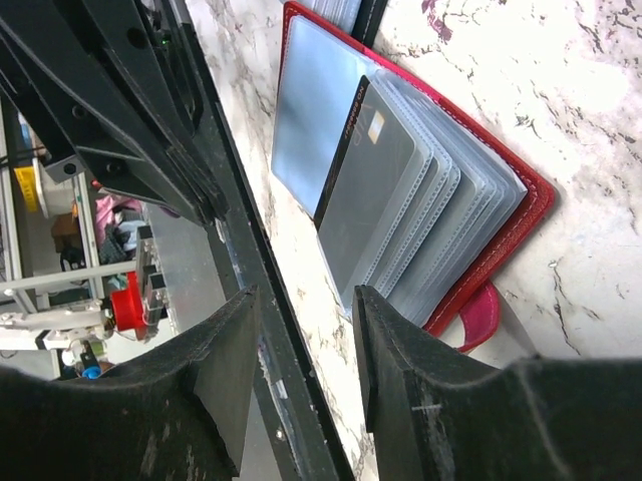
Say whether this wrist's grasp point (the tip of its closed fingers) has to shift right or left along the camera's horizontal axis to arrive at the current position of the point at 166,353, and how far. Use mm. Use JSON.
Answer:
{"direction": "left", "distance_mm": 29}

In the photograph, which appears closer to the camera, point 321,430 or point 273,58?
point 273,58

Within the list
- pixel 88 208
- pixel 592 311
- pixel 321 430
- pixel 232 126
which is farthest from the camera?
pixel 88 208

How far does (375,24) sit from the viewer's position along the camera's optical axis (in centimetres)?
17.1

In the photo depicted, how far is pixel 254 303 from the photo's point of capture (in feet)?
0.44

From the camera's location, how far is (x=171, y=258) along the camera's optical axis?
706 millimetres

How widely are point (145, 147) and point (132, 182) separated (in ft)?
0.15

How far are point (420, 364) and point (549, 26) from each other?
0.11 m

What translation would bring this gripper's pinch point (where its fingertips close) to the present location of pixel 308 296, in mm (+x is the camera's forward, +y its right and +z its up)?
(125, -5, -17)

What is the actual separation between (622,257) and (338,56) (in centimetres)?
13.3

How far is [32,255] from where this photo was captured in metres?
2.07

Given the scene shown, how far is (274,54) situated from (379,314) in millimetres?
211

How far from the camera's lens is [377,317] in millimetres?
110

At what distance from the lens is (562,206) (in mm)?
119

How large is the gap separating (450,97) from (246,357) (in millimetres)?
118

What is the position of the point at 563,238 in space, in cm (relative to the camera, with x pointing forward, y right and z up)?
(12.1, 7.4, 0.1)

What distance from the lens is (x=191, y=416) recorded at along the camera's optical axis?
74mm

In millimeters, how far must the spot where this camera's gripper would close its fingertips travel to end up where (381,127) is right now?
70

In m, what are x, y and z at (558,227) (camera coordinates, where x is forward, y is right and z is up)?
(0.121, 0.073, 0.005)

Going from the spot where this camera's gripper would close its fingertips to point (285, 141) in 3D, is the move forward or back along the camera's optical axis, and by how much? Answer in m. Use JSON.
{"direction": "forward", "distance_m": 0.080}

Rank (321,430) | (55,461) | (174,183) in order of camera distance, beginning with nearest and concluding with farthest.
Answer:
(55,461), (174,183), (321,430)

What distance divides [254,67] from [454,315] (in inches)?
9.01

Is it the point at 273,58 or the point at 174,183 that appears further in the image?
the point at 273,58

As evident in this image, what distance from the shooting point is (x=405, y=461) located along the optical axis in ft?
0.23

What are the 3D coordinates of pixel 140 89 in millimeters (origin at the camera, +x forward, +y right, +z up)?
(160, -75, 63)

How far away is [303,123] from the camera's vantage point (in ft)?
0.68

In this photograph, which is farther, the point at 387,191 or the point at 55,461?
the point at 387,191
